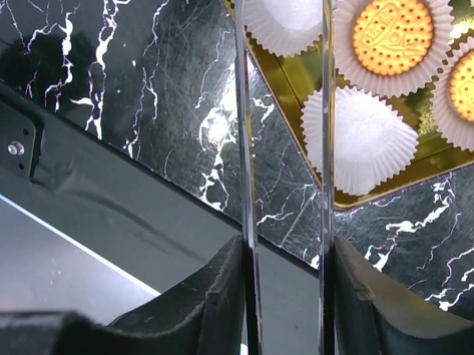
Q: Which half of the photo, right or left, would you crop off to get rid of the orange cookie at (393, 36)?
A: right
Q: Could the gripper sweep through the whole left half of the photo and hit the orange cookie at (393, 36)?
A: no
